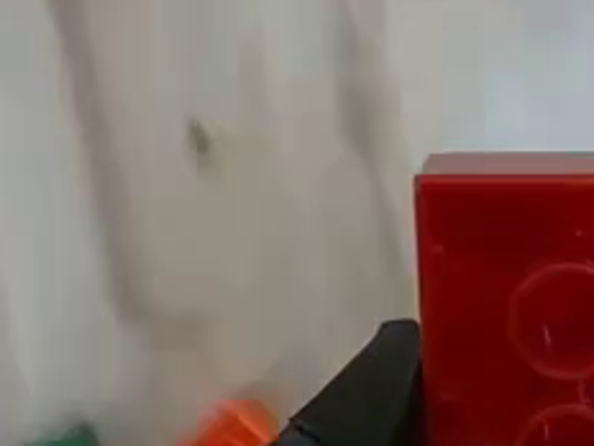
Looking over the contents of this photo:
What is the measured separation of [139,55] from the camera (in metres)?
0.37

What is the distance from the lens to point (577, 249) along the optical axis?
75mm

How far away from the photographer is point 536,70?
0.34m

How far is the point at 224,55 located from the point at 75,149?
0.07 metres

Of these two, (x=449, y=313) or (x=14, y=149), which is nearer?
(x=449, y=313)

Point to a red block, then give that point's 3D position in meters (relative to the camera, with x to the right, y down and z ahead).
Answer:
(569, 385), at (0.027, 0.016, 0.078)

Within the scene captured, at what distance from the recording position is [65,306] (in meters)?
0.38

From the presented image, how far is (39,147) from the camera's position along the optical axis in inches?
14.76

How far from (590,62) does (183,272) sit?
193mm

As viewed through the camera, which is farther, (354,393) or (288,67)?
(288,67)

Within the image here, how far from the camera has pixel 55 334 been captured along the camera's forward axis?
0.38 meters

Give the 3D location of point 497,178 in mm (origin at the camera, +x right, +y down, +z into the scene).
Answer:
(19, -4, 76)

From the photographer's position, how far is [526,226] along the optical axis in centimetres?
7.6

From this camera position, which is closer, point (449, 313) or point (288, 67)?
point (449, 313)

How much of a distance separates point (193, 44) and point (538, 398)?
30.5 centimetres

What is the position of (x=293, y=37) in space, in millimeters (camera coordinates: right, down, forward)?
(0, -78, 356)

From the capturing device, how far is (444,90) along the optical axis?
13.60 inches

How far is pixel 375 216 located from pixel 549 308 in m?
0.28
